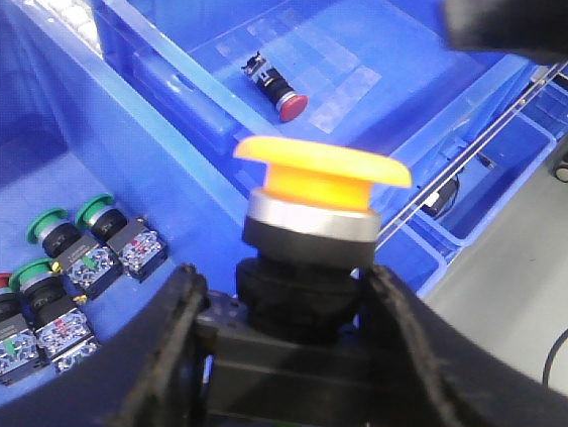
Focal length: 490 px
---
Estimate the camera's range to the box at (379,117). around 58.5 centimetres
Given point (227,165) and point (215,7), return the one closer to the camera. point (227,165)
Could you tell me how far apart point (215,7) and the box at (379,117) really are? around 23.0 centimetres
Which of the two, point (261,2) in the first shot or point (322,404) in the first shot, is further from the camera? point (261,2) in the first shot
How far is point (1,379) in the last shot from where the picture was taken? around 35.9 centimetres
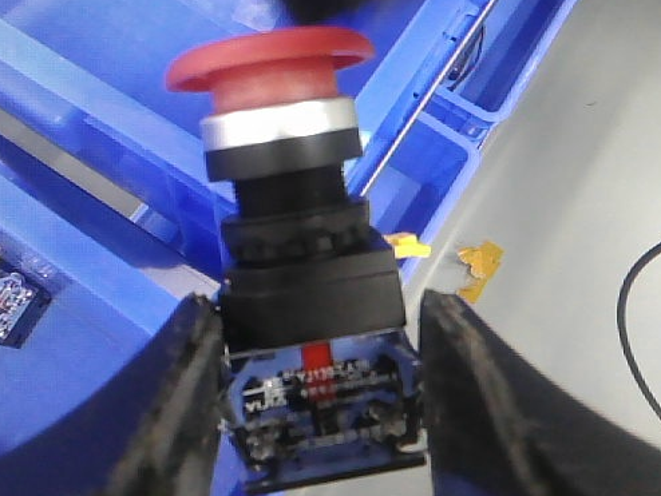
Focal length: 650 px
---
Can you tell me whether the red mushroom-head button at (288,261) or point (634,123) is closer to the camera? the red mushroom-head button at (288,261)
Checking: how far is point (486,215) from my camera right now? around 129.5 centimetres
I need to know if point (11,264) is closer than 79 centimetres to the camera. yes
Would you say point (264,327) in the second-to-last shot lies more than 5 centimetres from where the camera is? yes
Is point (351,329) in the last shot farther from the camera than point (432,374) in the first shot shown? yes
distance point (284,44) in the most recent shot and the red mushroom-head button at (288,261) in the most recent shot around 3.8 centimetres
